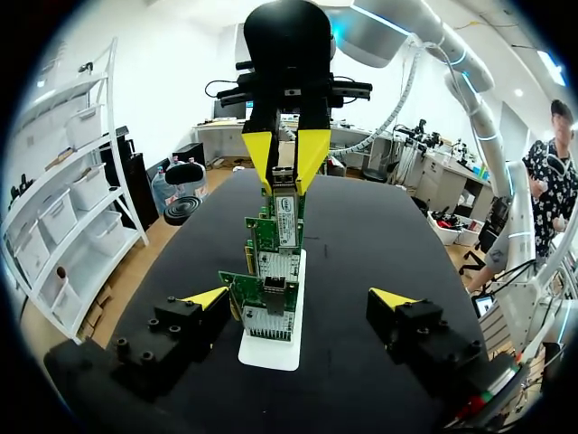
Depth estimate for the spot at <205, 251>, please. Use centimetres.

The depth is 35.2 cm.

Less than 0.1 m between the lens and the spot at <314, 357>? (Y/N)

N.

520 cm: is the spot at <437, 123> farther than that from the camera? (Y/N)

N.

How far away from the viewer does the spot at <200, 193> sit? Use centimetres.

Its depth is about 179.3 cm.

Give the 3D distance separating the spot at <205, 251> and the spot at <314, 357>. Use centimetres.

About 28.3 cm, straight-line.

